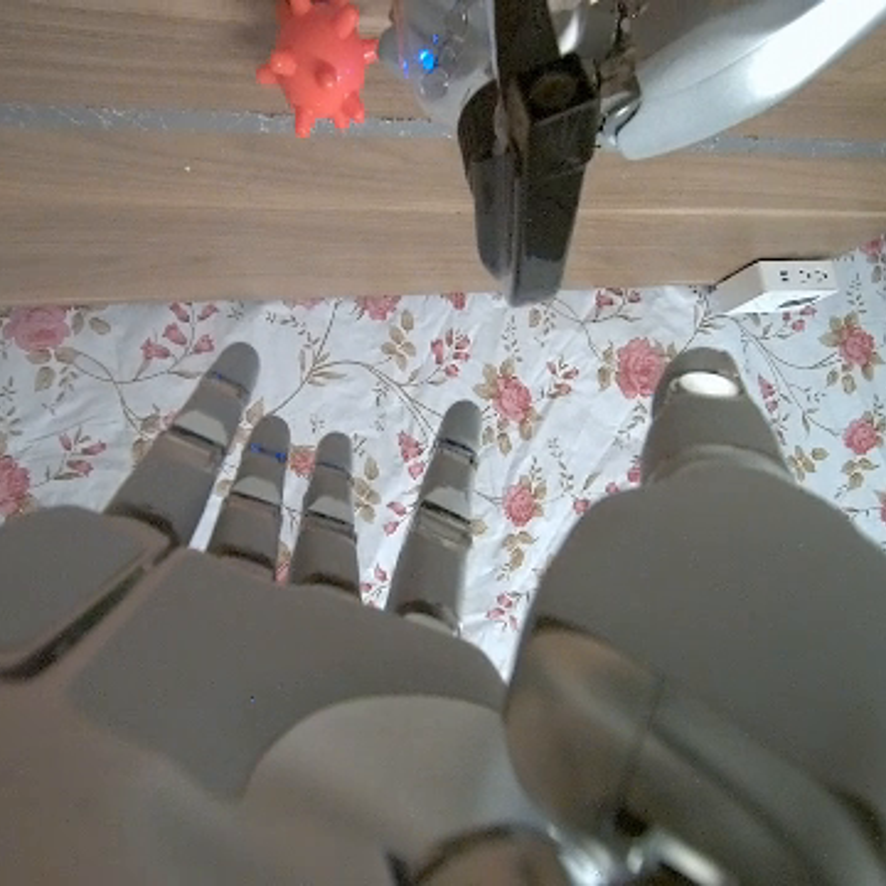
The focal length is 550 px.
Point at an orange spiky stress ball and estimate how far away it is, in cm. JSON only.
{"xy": [321, 57], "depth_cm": 28.2}
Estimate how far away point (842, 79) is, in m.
0.431
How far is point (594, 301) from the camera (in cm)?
75.7
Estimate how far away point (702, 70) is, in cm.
19.4
